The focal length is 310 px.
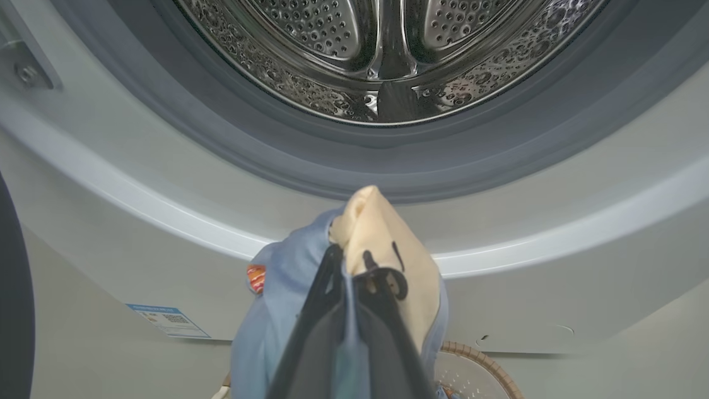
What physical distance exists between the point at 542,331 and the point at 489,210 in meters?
0.210

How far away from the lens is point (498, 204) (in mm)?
233

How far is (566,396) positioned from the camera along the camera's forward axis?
1.342 ft

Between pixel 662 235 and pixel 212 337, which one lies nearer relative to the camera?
pixel 662 235

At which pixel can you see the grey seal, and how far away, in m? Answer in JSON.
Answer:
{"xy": [294, 159], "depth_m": 0.214}

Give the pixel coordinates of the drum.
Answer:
(382, 38)

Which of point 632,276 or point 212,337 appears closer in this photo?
point 632,276

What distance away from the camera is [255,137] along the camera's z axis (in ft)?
0.655

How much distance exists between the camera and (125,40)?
0.497ft

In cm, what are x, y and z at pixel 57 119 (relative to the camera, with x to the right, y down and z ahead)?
(-18.4, -5.0, 18.1)

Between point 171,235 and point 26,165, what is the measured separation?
0.100 meters

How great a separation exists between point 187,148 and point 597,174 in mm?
270

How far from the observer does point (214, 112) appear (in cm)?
18.4

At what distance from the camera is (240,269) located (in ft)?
0.882

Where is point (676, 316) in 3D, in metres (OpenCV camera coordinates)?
(0.553, 0.200, 0.508)

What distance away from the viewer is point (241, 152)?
202 millimetres

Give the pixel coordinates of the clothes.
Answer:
(376, 240)

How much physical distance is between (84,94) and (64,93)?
1.2 cm

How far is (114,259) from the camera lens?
0.869 ft

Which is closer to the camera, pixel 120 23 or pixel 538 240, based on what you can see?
pixel 120 23
